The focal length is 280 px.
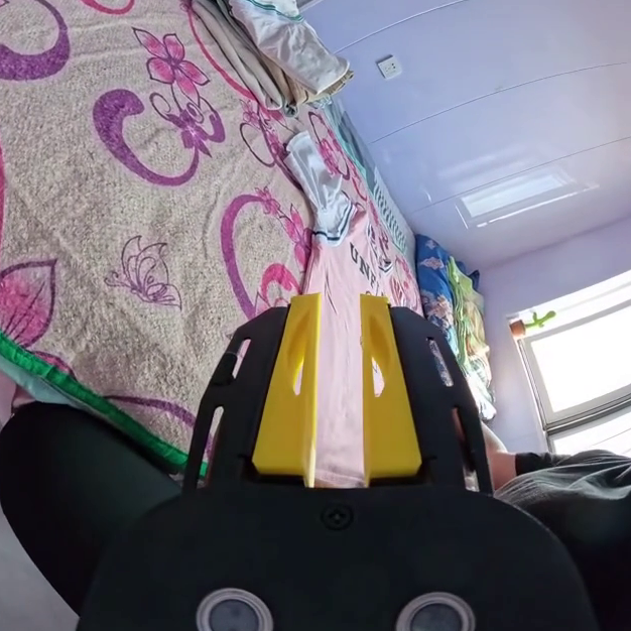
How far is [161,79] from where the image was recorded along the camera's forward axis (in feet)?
0.926

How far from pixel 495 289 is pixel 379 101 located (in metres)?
1.800

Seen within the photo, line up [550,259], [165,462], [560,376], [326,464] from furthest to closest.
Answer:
[550,259], [560,376], [326,464], [165,462]

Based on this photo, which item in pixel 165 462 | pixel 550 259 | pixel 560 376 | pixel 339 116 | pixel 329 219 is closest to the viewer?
pixel 165 462

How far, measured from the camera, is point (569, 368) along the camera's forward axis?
5.044ft

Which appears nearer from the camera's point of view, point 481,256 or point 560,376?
point 560,376

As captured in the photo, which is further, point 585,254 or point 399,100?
point 585,254

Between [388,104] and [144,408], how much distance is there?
1.976 meters

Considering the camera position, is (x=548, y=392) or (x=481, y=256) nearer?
(x=548, y=392)

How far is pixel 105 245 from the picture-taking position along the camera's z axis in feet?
0.659

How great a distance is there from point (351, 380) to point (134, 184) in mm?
479

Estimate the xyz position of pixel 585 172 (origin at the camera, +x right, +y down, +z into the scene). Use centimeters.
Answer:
(215.3, -112.8, 142.3)

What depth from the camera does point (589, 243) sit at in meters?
1.758

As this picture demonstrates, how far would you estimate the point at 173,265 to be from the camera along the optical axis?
267mm

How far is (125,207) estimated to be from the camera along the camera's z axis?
0.222 metres

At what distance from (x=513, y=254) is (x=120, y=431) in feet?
9.501

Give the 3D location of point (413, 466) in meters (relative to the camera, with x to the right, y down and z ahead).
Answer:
(0.023, 0.038, 0.062)

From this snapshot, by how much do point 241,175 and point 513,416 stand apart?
206.7cm

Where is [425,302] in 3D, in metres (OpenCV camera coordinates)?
(0.657, -0.072, 1.608)

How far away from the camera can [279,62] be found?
1.438ft

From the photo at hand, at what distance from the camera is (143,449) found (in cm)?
23.6

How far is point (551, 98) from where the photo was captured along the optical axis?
1109mm
